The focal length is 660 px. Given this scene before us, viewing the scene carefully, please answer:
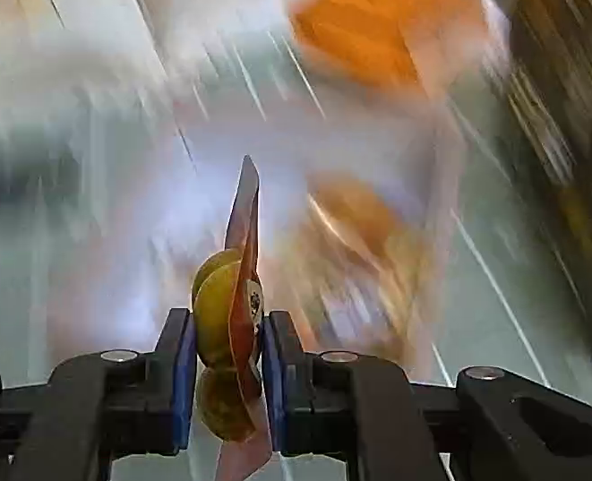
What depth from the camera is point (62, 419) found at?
0.076 meters

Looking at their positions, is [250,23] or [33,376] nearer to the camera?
[33,376]

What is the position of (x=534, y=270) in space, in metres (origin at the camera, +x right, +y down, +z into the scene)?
(0.142, 0.020, 0.379)

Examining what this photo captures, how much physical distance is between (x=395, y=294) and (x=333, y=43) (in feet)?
0.791

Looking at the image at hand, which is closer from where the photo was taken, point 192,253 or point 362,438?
point 362,438

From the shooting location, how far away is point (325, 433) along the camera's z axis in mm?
93

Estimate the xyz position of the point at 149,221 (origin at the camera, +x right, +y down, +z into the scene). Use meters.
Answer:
(-0.096, -0.012, 0.429)

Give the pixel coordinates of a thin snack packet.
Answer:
[240, 278]

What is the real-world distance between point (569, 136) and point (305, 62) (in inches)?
11.59

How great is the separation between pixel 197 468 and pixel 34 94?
1.421ft

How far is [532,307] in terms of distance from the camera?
14.29 inches

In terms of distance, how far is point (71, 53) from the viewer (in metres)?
0.591

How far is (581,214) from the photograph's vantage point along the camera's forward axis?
324 millimetres

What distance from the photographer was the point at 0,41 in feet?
1.972

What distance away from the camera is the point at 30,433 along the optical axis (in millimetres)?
72

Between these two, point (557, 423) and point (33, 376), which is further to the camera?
point (33, 376)

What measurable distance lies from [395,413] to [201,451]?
0.923 ft

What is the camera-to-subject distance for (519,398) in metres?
0.086
